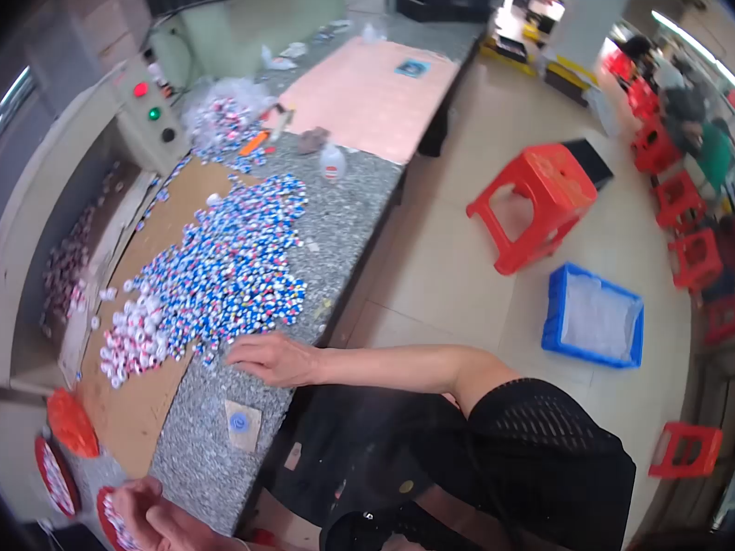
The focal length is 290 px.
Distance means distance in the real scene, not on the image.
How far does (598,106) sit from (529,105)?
1.114 metres

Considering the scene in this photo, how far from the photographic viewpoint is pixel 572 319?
38.95 inches

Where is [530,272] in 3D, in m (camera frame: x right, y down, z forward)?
(0.787, -0.012, 1.215)

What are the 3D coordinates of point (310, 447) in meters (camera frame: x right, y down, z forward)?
(-0.107, 0.317, 0.448)

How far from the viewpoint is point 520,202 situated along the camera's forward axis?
1410 mm

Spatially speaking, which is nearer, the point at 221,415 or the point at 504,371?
the point at 504,371

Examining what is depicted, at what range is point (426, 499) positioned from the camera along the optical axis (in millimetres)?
177

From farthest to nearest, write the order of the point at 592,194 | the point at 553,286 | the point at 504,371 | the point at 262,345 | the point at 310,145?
the point at 553,286 > the point at 592,194 > the point at 310,145 > the point at 262,345 > the point at 504,371

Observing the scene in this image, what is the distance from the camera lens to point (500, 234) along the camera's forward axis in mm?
1112

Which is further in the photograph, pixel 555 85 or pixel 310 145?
pixel 555 85

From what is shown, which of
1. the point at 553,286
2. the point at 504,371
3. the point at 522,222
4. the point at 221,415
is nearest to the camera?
the point at 504,371

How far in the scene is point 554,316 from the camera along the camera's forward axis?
104.6 centimetres

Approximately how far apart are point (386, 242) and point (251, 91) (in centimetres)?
85.1

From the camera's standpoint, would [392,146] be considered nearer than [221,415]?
No

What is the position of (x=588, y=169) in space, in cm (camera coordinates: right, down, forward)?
(136.5, -66.1, 127.7)

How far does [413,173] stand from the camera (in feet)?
4.475

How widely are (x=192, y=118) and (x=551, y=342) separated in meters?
1.434

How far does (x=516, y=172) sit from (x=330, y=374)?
38.70 inches

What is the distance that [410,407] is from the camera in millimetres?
406

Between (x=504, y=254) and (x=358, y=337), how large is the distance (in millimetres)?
713

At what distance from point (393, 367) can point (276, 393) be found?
0.589 feet

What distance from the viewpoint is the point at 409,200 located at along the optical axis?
131.5 cm

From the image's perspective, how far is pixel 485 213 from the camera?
45.90 inches
